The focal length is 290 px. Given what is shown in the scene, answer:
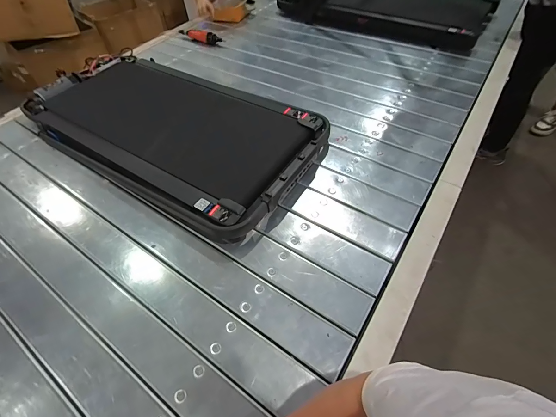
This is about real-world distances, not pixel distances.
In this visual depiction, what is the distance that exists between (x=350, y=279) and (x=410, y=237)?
19.3 cm

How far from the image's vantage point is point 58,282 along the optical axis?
720 millimetres

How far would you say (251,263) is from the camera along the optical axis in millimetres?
708

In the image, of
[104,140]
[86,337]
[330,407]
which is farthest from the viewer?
[104,140]

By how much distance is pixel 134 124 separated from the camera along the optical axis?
3.688 feet

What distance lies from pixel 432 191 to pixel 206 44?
4.557 feet

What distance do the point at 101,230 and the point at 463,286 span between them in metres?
1.54

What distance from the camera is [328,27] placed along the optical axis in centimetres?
164.2

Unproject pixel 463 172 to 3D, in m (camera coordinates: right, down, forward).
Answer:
(0.568, -0.111, 0.881)

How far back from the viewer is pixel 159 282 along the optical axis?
0.70 meters

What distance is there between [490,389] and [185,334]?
54.5cm

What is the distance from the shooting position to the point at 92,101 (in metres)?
1.15

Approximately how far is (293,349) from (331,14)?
1750 mm

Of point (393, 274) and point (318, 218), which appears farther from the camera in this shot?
point (318, 218)

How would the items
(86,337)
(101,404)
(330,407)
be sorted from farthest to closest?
1. (86,337)
2. (101,404)
3. (330,407)

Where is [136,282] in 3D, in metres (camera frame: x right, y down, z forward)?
(-0.346, 0.182, 0.705)

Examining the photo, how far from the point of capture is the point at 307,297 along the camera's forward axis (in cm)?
65.2

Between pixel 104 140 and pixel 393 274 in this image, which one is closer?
pixel 393 274

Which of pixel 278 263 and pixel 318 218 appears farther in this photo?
pixel 318 218

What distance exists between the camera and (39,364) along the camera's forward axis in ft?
1.98

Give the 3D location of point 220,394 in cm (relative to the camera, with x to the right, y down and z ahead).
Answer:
(-10.9, 35.2, 54.5)

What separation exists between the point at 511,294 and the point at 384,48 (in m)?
1.32

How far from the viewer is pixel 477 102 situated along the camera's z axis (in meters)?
1.09
